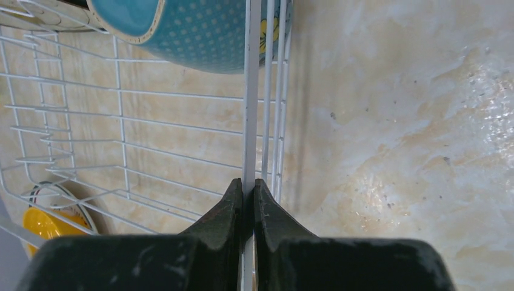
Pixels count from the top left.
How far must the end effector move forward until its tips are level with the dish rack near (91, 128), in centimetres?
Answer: 17.3
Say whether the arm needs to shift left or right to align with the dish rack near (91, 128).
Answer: left
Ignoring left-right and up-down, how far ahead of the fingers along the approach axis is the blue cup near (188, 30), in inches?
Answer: 1.2
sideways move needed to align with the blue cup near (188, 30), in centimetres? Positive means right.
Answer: -2.5
